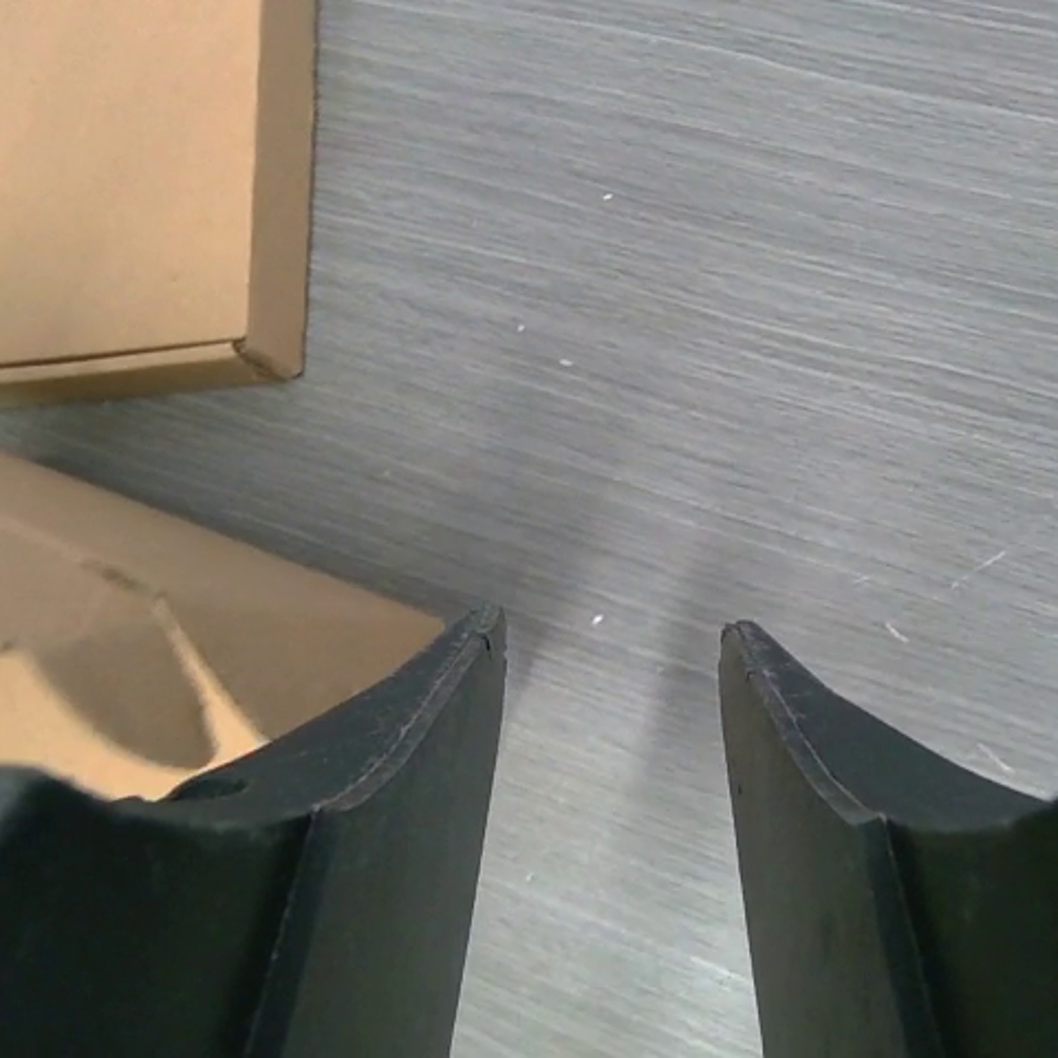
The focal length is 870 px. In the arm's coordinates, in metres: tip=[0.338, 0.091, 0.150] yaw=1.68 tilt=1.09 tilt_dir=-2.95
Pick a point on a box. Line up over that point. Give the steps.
Box: at (124, 170)
Going straight down, the gripper lands at: (681, 671)
Error right in the image: about -0.195 m
Error up in the image: about 0.175 m
Image right, in the arm's axes = (cos(yaw), sin(yaw)) = (cos(1.68), sin(1.68)) = (-0.109, 0.994)
Image up, in the arm's axes = (-sin(yaw), cos(yaw)) = (-0.994, -0.109)
Move = error right * image right + error up * image up = -0.195 * (-0.109, 0.994) + 0.175 * (-0.994, -0.109) = (-0.153, -0.213) m
Target = tip + move = (0.338, 0.091) + (-0.153, -0.213) = (0.185, -0.122) m
Distance to move = sqrt((-0.153)^2 + (-0.213)^2) = 0.262 m
Lined up before the move (within 0.02 m)? 0.262 >= 0.02, so no
